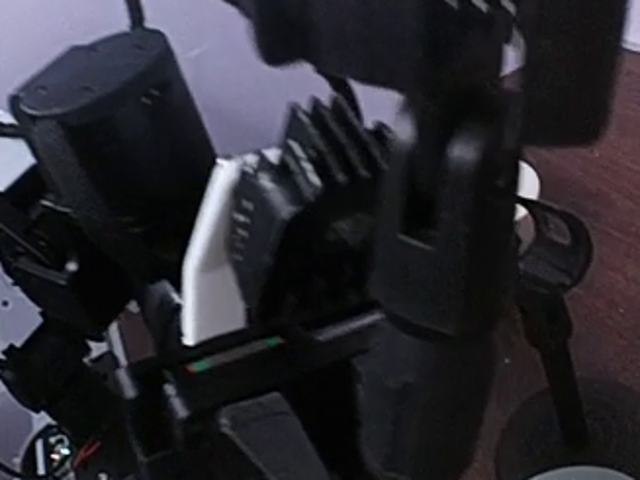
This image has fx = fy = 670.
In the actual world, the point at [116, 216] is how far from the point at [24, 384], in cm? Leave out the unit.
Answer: 37.6
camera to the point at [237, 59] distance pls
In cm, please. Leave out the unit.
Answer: 74.7
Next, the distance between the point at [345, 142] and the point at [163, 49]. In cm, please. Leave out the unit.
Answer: 10.4
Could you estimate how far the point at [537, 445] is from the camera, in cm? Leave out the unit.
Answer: 40.3
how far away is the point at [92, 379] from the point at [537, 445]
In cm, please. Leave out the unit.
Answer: 41.4
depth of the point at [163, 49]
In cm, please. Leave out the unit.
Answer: 20.8
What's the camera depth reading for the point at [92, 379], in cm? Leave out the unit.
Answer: 60.9
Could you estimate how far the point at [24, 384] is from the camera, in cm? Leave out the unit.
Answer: 51.8
